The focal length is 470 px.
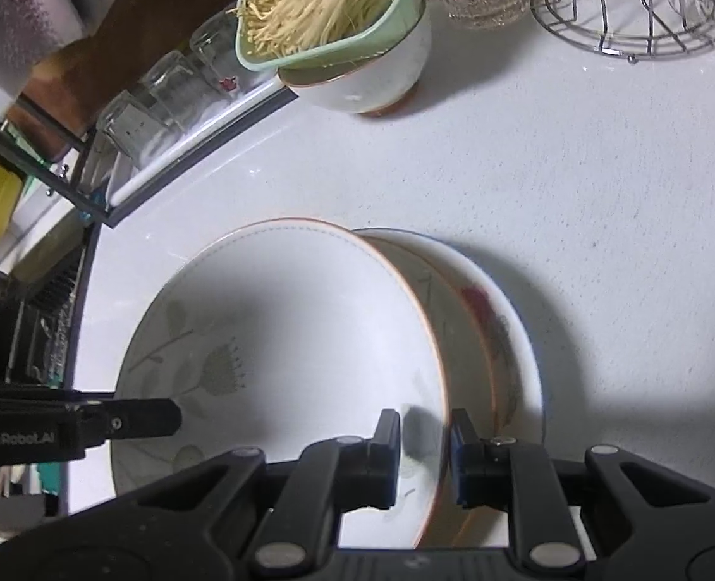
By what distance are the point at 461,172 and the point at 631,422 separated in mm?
177

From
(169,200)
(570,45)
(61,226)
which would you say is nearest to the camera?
(570,45)

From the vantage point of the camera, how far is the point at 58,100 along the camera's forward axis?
1.416 ft

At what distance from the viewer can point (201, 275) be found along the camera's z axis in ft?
0.696

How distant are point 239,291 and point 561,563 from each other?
185mm

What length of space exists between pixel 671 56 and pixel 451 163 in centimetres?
17.9

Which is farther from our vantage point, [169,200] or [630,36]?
[169,200]

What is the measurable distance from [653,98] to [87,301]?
0.539 metres

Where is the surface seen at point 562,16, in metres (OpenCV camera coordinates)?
(0.154, -0.220, 0.298)

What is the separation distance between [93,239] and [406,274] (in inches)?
18.69

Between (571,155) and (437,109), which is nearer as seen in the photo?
(571,155)

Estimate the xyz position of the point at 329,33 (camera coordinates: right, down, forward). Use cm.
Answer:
(-2.3, -16.4, 26.9)

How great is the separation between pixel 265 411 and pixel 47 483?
0.516 m

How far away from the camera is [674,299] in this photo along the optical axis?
0.185 m

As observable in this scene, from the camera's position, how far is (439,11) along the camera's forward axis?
0.367 meters

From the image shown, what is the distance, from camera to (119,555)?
0.168ft

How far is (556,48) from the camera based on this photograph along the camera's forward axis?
287 millimetres

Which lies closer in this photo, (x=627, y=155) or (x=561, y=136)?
(x=627, y=155)

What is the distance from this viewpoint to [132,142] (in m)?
0.468

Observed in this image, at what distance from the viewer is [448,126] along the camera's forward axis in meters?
0.300

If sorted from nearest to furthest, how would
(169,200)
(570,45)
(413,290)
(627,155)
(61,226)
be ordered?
(413,290) < (627,155) < (570,45) < (169,200) < (61,226)

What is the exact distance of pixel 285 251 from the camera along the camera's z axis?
19.6cm

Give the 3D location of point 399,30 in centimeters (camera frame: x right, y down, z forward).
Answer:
(2.1, -15.6, 24.9)
